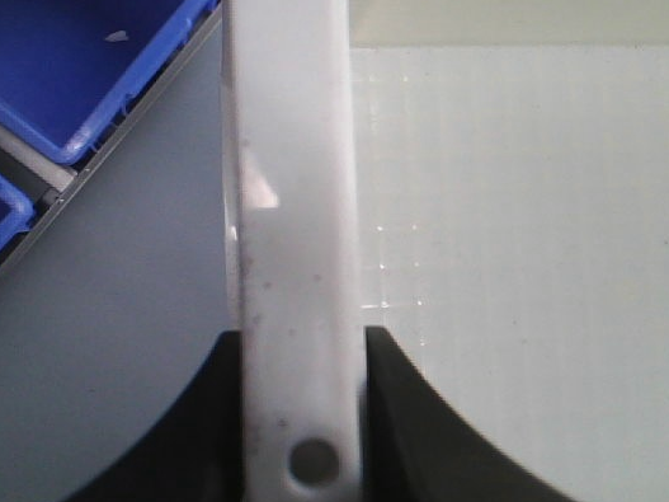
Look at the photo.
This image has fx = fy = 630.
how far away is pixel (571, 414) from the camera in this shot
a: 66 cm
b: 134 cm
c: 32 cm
c
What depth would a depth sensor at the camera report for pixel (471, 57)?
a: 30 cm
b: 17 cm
a
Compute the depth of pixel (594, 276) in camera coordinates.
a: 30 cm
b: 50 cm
a
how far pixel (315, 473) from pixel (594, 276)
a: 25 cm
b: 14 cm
a
